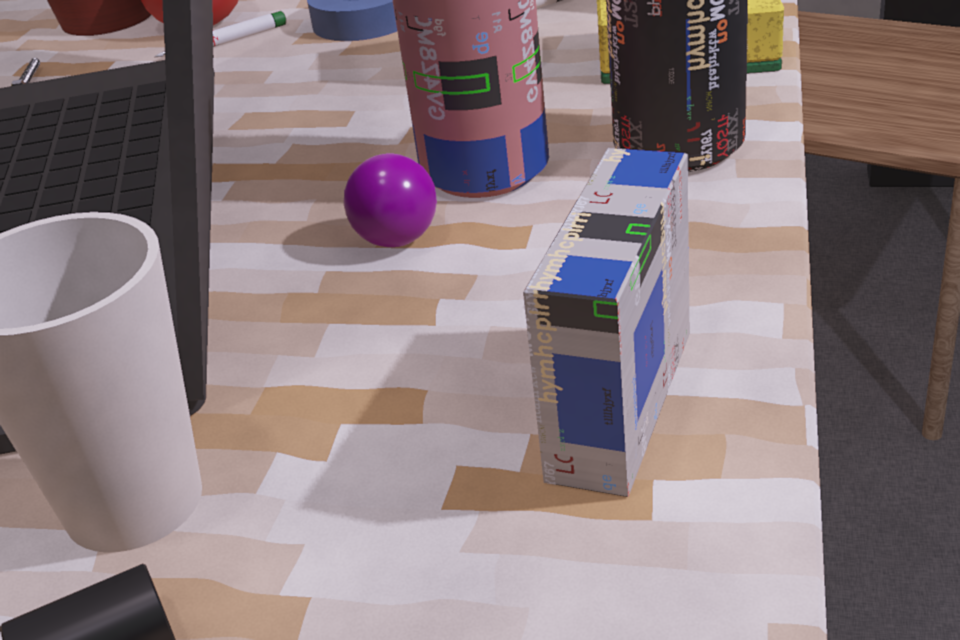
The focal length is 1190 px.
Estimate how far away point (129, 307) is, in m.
0.332
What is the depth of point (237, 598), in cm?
35.6
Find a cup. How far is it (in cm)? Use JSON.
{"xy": [96, 379], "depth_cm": 33.5}
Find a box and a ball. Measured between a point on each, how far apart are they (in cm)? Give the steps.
Box: at (610, 319), depth ≈ 33.4 cm
Ball: at (390, 200), depth ≈ 48.8 cm
Offset in the image plane ≈ 8.8 cm
Depth offset = 48.8 - 33.4 = 15.4 cm
Straight-line distance = sqrt(offset in the image plane^2 + depth offset^2) = sqrt(8.8^2 + 15.4^2) = 17.7 cm
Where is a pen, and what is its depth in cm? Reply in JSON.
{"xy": [245, 29], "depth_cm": 74.1}
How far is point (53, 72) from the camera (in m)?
0.734
